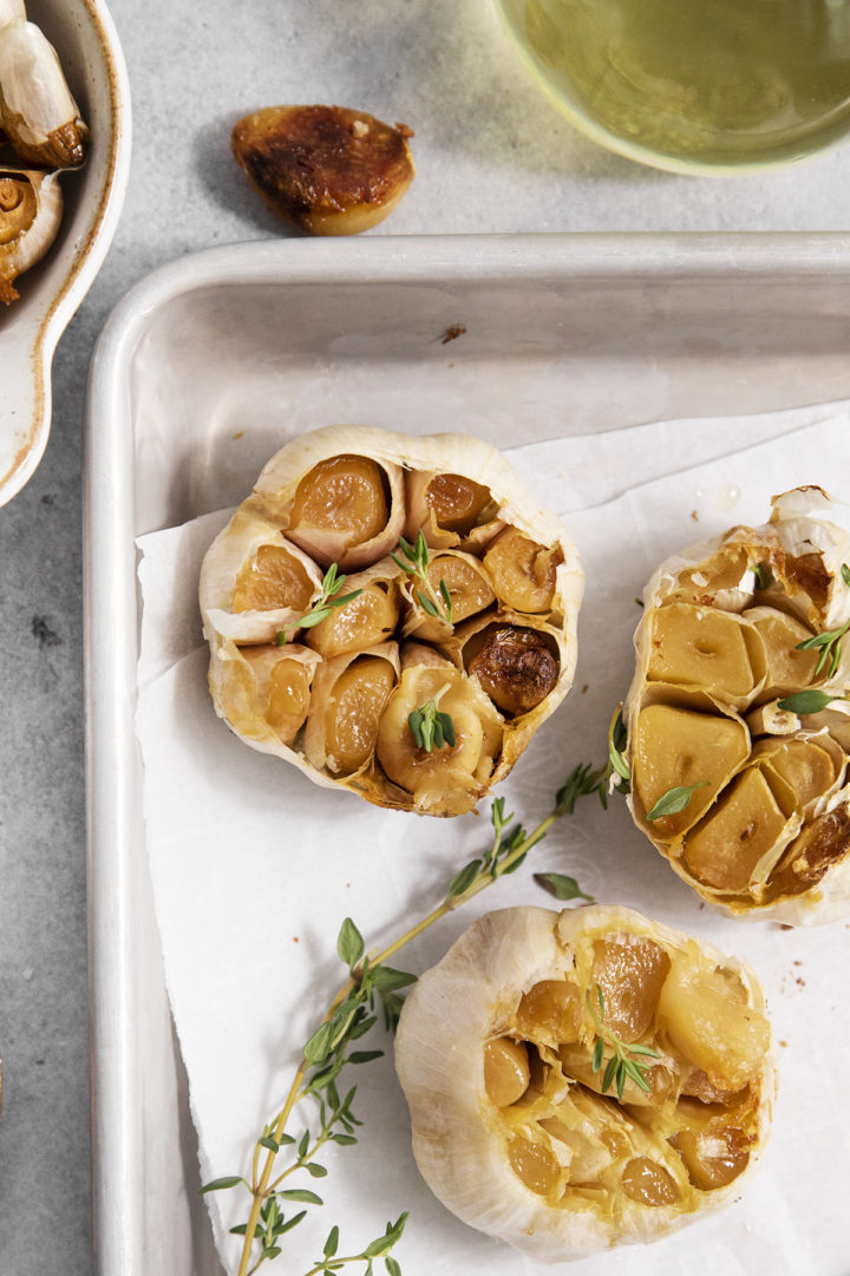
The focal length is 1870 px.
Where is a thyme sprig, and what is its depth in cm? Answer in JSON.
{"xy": [619, 1053], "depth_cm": 24.9}
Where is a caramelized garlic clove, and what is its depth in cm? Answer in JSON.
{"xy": [325, 167], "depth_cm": 27.7}
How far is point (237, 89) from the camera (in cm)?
28.3
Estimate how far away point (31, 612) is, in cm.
27.9
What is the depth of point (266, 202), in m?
0.280
